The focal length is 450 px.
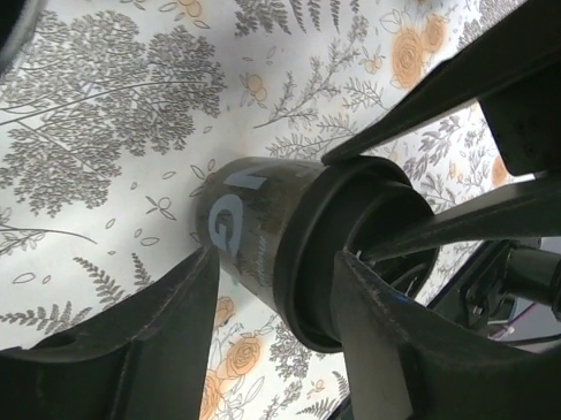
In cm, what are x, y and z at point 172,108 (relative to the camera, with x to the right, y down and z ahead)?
(-5.5, -5.1, 22.8)

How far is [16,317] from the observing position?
198 millimetres

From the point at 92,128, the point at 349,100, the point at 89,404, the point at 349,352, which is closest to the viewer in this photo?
the point at 89,404

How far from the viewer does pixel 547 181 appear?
156 millimetres

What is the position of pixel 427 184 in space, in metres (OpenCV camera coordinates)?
(0.132, -0.023, 0.405)

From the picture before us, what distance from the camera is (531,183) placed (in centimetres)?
16.3

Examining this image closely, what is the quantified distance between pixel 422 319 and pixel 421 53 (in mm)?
322

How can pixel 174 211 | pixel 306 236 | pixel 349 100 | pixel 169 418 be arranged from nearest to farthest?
pixel 169 418, pixel 306 236, pixel 174 211, pixel 349 100

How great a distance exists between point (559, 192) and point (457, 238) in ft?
0.116

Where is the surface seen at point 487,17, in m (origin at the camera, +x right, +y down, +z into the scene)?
(0.197, -0.182, 0.423)

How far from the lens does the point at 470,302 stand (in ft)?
1.638

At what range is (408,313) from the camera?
91 millimetres

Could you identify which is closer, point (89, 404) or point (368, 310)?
point (89, 404)

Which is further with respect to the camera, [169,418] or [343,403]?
[343,403]

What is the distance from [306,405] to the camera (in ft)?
1.140

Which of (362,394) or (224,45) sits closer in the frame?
(362,394)

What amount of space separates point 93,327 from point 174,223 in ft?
0.530

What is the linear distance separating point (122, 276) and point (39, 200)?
5.6 centimetres

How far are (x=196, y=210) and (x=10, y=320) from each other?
3.99 inches

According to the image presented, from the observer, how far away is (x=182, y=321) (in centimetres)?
9.3

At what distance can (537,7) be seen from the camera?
0.131 metres

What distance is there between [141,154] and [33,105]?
2.05 inches

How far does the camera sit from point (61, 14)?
18.7cm
